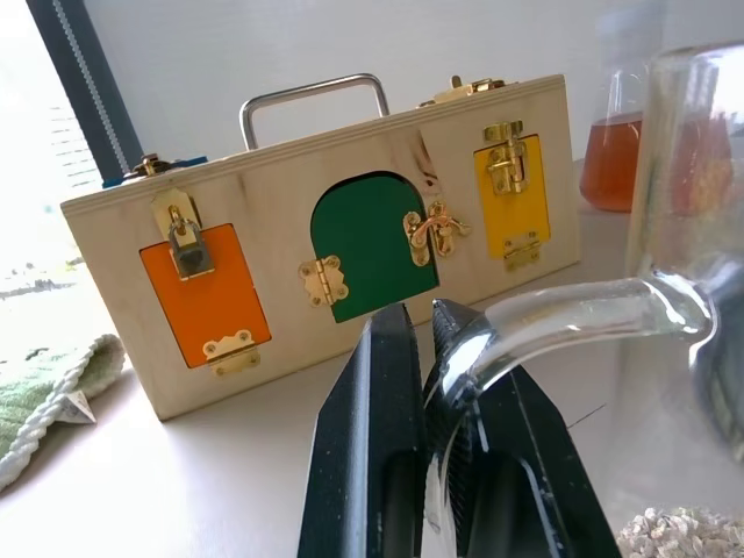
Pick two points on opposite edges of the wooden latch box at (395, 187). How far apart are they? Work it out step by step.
Actual size ≈ 30.0 cm
Edge pixels: (103, 300), (568, 122)
Size in pixels = sqrt((568 - 103)^2 + (300 - 122)^2) = 498 px
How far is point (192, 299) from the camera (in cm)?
24.7
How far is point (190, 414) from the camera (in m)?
0.263
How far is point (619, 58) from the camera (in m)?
0.376
